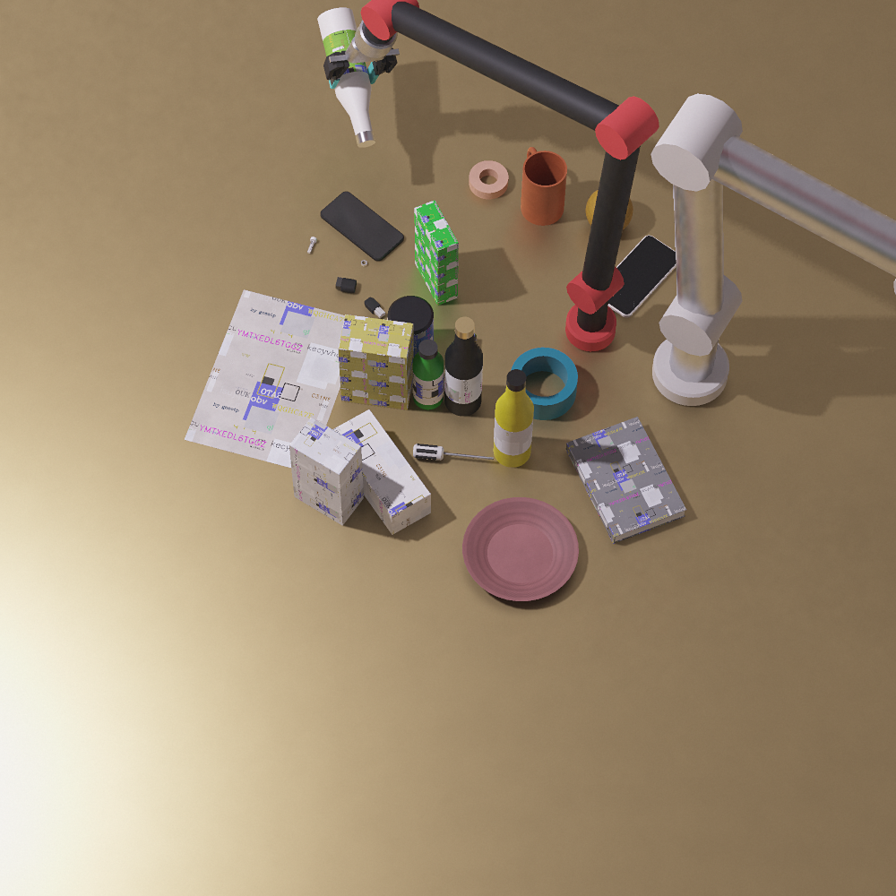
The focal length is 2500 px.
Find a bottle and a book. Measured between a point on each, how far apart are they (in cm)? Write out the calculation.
Bottle: pixel (463, 371), depth ≈ 391.1 cm
Book: pixel (625, 479), depth ≈ 395.2 cm
Difference in the image plane ≈ 30.8 cm
Depth difference = 395.2 − 391.1 = 4.1 cm
Total distance = √(difference in the image plane² + depth difference²) = √(30.8² + 4.1²) = 31.1 cm
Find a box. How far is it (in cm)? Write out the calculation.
Pixel: (387, 475)
Edges: (346, 422), (416, 521)
Size in pixels = √((416 − 346)² + (521 − 422)²) = 121 px
Actual size ≈ 19.3 cm
Depth = focal length × actual size ÷ size in pixels = 2500 × 19.3 ÷ 121 = 398.8 cm
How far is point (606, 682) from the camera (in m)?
3.810
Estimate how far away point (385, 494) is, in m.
3.891
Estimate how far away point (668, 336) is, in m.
3.913
